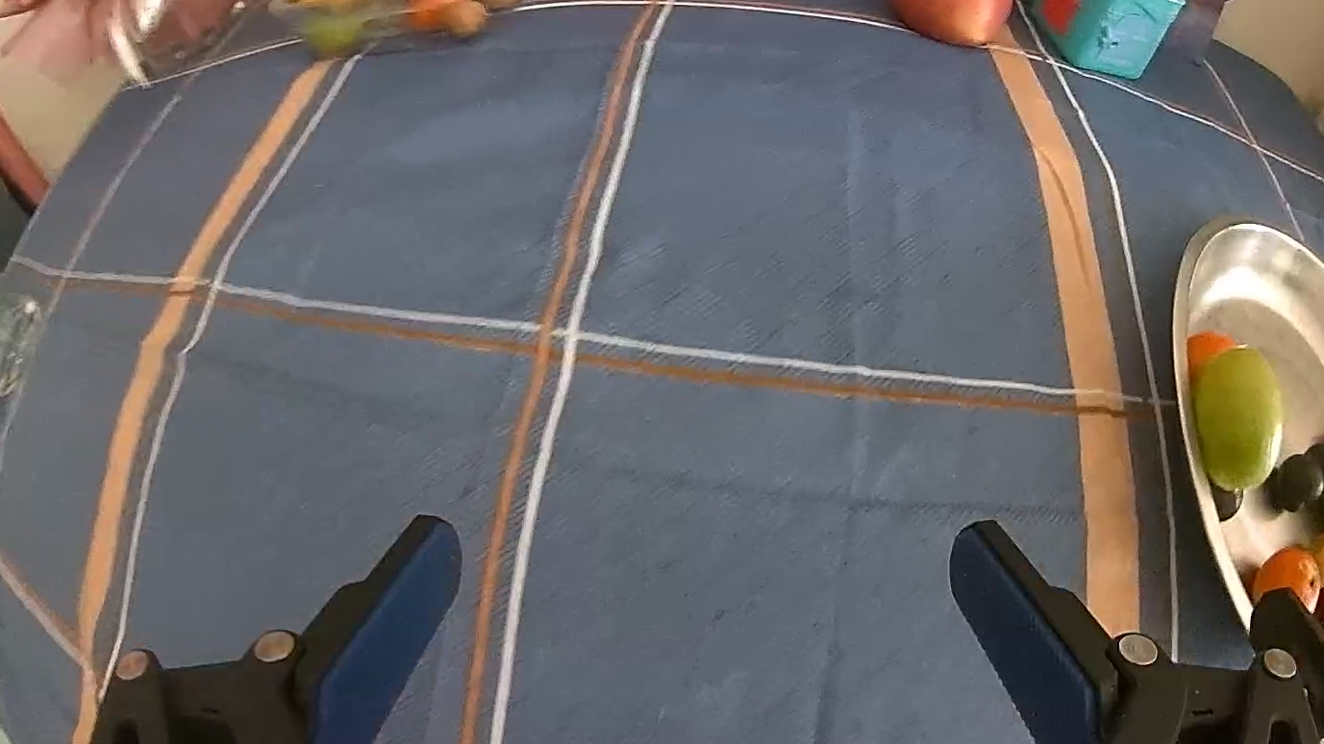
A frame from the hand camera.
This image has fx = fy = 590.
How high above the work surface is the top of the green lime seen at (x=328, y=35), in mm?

It reaches 32 mm.

